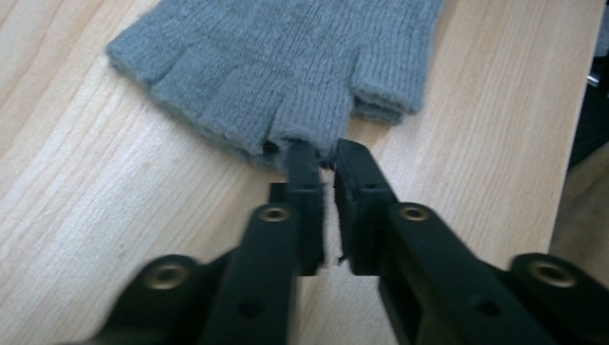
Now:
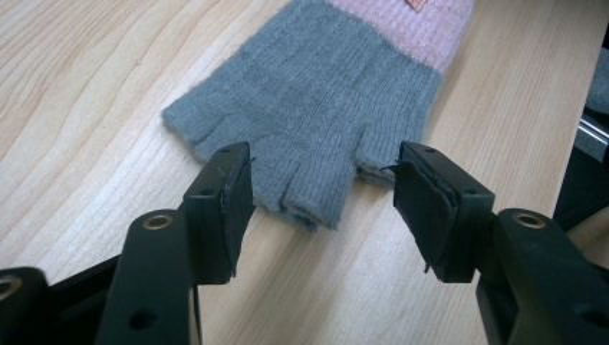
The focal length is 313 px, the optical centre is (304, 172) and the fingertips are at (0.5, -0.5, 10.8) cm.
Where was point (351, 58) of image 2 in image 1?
out of view
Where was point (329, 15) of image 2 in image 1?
out of view
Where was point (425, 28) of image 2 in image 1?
out of view
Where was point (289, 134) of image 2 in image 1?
[267, 61]
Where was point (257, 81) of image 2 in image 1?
[222, 2]
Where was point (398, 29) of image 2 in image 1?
out of view
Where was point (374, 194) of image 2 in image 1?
[373, 134]
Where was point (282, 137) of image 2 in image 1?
[259, 65]
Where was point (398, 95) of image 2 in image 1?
[396, 9]
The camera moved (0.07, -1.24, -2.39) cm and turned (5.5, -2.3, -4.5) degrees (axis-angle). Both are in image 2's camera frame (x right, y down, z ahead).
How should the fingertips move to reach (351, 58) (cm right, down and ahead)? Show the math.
Same point in image 1: out of view, so can't triangulate
Estimated depth: about 15.6 cm
Right of the camera = (x - centre x) * depth / focal length = (351 - 304) * 15.6 / 313 = 2.3 cm
Down from the camera = (y - centre y) * depth / focal length = (58 - 172) * 15.6 / 313 = -5.7 cm
From the fingertips = (right, down, depth) - fingertips = (2.3, -5.7, 15.6) - (0.5, -0.5, 10.8) = (1.8, -5.2, 4.8) cm
If I closed now, would that point be between the fingertips? no
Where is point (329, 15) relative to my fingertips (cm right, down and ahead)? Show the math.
Same point in image 1: out of view, so can't triangulate
Estimated depth: about 15.9 cm
Right of the camera = (x - centre x) * depth / focal length = (329 - 304) * 15.9 / 313 = 1.3 cm
Down from the camera = (y - centre y) * depth / focal length = (15 - 172) * 15.9 / 313 = -8.0 cm
From the fingertips = (right, down, depth) - fingertips = (1.3, -8.0, 15.9) - (0.5, -0.5, 10.8) = (0.8, -7.5, 5.1) cm
If I closed now, would that point be between the fingertips? no
